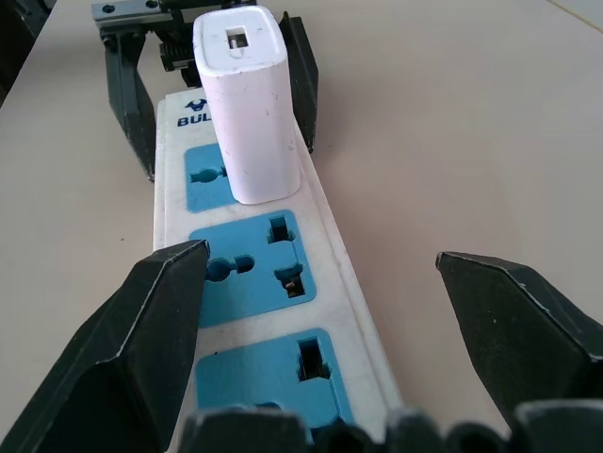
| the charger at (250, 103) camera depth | 102mm |
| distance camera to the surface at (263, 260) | 112mm |
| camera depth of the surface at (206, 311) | 102mm |
